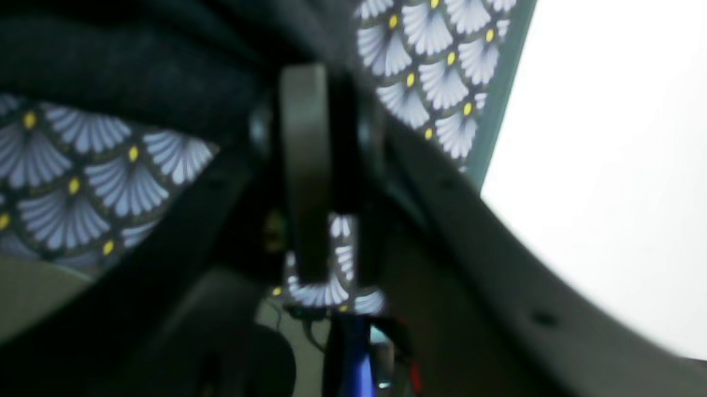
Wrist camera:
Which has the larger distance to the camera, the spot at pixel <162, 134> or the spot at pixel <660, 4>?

spot at pixel <660, 4>

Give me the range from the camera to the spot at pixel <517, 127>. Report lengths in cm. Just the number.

28.1

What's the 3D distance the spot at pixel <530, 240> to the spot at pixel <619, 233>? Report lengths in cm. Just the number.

7.2

